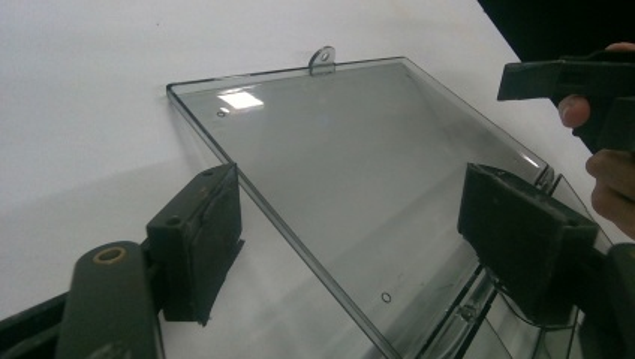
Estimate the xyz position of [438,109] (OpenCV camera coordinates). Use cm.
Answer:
(9.2, -5.2, 24.3)

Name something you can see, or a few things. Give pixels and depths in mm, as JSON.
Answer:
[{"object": "lid", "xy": [352, 166], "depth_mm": 164}]

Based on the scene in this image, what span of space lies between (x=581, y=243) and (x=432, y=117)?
0.602 feet

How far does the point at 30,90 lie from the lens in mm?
101

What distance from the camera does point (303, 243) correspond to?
129mm

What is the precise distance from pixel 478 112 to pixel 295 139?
0.202 meters

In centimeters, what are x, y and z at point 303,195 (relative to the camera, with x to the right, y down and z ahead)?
(-0.5, 0.7, 13.9)

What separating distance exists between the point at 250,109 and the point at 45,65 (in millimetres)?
72

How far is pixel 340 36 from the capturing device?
215 millimetres

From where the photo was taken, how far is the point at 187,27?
0.147 m

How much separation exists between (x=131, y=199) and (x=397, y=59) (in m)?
0.211

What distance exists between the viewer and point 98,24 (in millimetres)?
123

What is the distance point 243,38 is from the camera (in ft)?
0.537

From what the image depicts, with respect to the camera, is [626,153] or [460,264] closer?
[460,264]

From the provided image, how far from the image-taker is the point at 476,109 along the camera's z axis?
28.3 centimetres

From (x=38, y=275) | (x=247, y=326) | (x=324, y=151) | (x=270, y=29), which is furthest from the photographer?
(x=270, y=29)

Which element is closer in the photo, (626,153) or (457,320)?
(457,320)

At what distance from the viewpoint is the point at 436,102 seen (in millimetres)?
247
